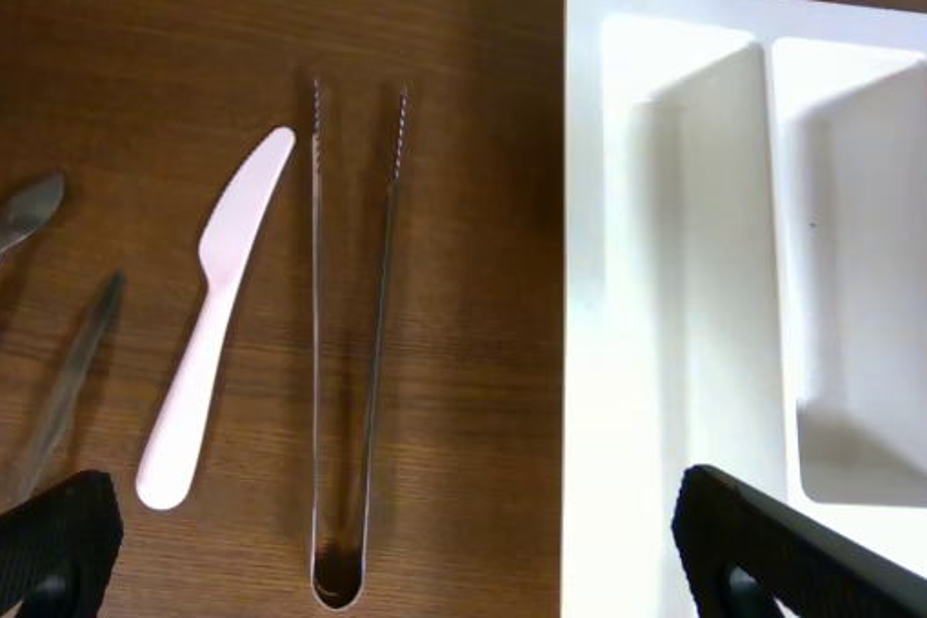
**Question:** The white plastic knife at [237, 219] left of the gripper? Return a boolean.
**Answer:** true

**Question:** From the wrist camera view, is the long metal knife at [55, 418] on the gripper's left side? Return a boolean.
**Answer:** true

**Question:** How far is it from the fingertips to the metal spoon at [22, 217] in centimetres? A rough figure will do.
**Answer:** 24

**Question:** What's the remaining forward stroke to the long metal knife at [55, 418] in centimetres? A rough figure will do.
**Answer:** 12

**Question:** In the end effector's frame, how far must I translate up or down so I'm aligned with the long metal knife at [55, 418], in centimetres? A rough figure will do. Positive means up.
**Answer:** -8

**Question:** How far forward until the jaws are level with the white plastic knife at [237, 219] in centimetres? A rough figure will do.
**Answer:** 18

